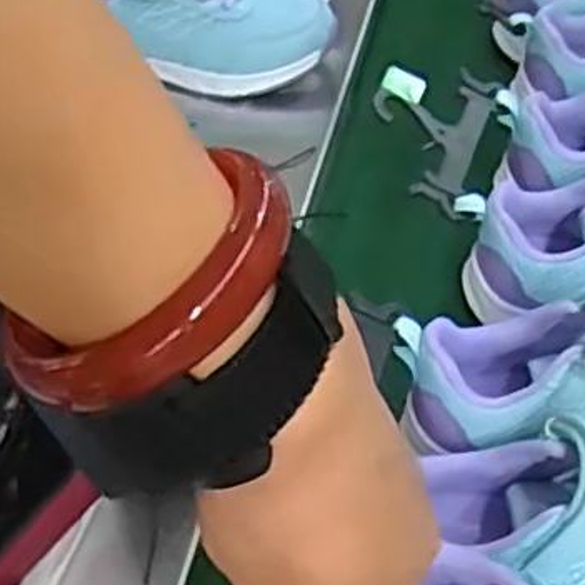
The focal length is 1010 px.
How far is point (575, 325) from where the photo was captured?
1.510 ft

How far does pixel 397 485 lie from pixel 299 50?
41.5 cm

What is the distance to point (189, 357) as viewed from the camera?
0.202 metres

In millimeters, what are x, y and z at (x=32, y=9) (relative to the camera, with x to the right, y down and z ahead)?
(-43, -47, 175)

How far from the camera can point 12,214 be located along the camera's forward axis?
0.181 metres

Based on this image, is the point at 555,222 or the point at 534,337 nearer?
the point at 534,337

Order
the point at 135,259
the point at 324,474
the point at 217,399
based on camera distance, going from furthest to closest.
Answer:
the point at 324,474 > the point at 217,399 > the point at 135,259

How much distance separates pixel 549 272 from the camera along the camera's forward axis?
50.1 centimetres

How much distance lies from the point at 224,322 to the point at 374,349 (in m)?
0.246

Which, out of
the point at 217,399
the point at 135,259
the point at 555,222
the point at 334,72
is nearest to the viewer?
the point at 135,259

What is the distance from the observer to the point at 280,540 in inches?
9.65

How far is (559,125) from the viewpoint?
0.585m

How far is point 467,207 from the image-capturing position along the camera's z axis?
50.9cm

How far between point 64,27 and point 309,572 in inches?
5.59

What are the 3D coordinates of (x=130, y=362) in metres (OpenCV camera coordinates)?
(-0.032, 0.014, 0.200)

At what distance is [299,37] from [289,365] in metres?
0.443

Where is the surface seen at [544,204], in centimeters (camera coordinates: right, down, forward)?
(13.4, -4.7, 53.3)

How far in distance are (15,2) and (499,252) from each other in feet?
1.205

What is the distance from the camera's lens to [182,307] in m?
0.199

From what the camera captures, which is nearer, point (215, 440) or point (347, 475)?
point (215, 440)

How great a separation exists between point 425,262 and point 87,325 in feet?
1.238

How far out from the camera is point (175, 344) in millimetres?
200

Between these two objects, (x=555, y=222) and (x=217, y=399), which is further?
(x=555, y=222)
